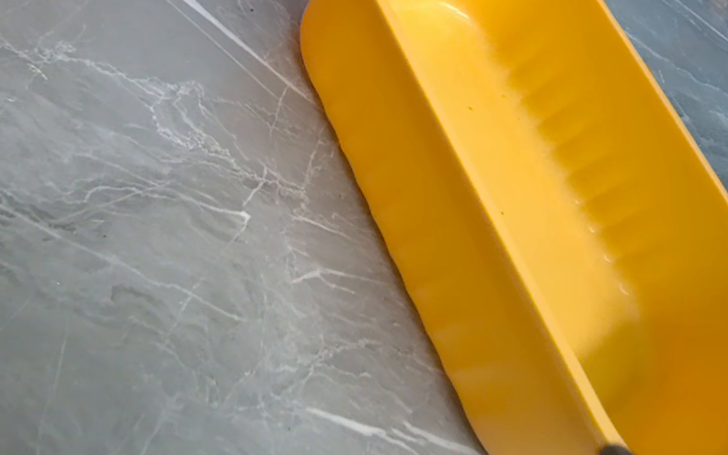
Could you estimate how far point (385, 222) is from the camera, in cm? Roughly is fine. 25 cm.
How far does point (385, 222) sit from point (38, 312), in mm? 129 mm.
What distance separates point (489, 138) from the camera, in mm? 329 mm.
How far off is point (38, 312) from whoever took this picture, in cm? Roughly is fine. 17 cm.
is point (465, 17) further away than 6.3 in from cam Yes.
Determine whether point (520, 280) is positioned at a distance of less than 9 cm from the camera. No.
